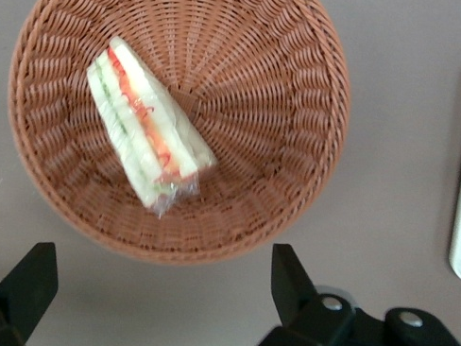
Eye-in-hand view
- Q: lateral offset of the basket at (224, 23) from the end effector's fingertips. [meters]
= 0.041 to the right
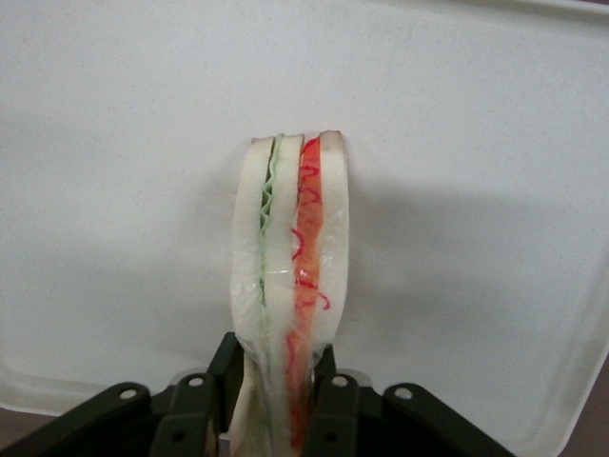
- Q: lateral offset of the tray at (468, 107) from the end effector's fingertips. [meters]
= 0.092 to the right
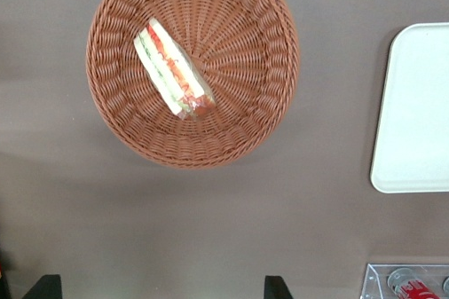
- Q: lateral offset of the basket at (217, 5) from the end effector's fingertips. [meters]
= 0.051 to the right
